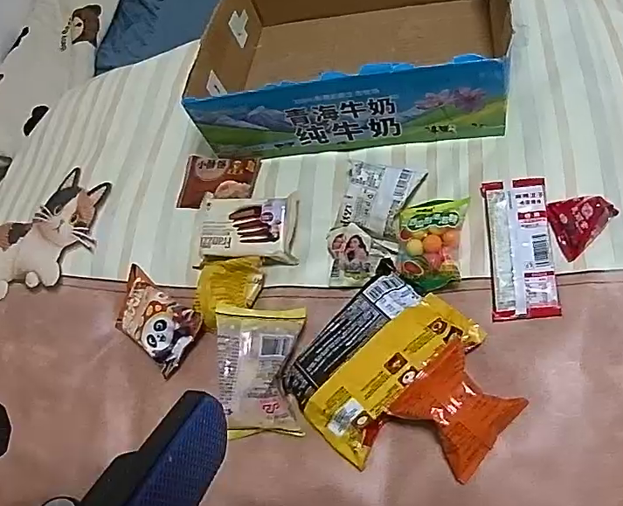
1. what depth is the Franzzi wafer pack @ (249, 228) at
55.3 cm
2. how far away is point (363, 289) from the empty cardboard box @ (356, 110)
17.5 cm
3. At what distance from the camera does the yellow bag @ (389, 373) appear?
46.7 cm
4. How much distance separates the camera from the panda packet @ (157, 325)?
53.9 cm
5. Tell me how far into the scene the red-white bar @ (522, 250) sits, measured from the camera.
50.9 cm
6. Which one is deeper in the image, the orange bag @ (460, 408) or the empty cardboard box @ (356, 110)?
the empty cardboard box
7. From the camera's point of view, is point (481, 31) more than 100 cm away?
no
